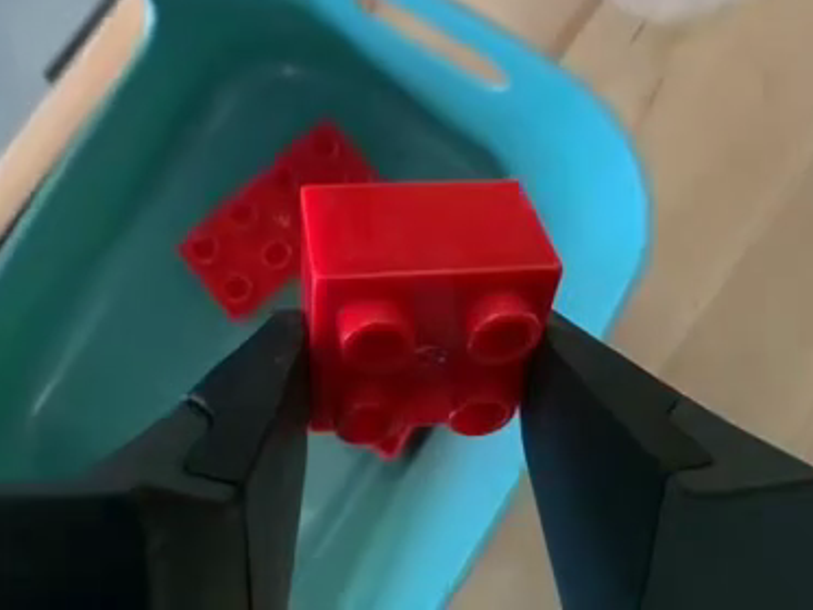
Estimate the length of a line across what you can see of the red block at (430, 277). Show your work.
Real size: about 3.4 cm
Edge pixels: (429, 184), (432, 426)
Size in the image = sqrt((432 - 429)^2 + (426 - 184)^2) = 242 px
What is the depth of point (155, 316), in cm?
24.3
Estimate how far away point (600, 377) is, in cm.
8.1
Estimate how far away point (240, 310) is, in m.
0.228
